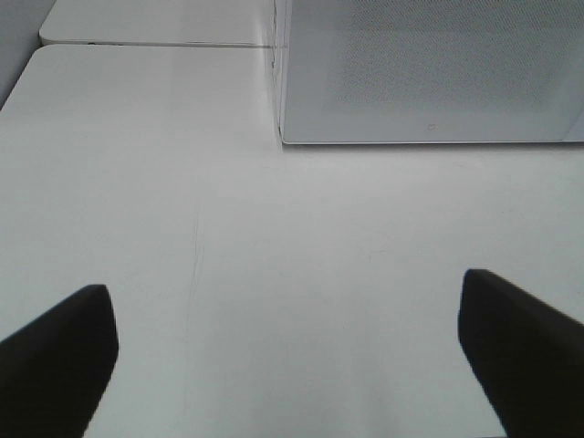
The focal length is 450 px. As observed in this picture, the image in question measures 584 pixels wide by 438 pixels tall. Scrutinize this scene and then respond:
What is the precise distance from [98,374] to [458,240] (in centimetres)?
40.6

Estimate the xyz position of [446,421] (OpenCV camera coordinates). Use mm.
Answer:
(116, 164, 336)

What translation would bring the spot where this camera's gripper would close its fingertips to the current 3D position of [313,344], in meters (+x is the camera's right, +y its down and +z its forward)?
(0.019, 0.088, 0.250)

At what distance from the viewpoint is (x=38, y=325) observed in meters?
0.095

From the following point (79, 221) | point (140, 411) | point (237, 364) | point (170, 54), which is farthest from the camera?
point (170, 54)

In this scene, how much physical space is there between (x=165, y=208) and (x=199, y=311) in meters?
0.127

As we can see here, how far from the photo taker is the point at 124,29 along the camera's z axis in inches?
28.07

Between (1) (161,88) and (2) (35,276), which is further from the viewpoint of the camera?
(1) (161,88)

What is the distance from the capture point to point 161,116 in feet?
1.867

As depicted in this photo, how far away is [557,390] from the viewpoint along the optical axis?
0.083 meters

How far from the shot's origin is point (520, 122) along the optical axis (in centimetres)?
52.3

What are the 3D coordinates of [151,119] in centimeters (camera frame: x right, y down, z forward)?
(-17.4, -10.0, 56.4)

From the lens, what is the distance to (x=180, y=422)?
0.326 meters

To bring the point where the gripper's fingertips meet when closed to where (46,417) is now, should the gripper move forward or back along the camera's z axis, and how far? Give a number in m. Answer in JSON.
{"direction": "back", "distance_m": 0.031}

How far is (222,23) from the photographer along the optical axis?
0.743m

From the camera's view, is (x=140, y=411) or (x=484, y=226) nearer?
(x=140, y=411)

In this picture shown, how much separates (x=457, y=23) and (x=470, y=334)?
1.262ft

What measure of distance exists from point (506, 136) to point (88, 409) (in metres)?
0.541

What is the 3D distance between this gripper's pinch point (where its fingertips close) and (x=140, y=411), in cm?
26.5

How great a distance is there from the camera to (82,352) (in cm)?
10.3

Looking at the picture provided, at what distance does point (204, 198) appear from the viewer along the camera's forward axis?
476mm

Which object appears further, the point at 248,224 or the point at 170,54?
the point at 170,54

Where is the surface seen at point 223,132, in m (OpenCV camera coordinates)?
(-0.083, -0.082, 0.554)

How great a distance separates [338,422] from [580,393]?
28.5 cm

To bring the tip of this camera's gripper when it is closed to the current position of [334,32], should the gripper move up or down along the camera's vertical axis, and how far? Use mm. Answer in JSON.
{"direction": "up", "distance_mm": 188}

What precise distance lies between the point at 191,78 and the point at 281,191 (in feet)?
0.812

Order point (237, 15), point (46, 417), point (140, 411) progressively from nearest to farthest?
point (46, 417)
point (140, 411)
point (237, 15)
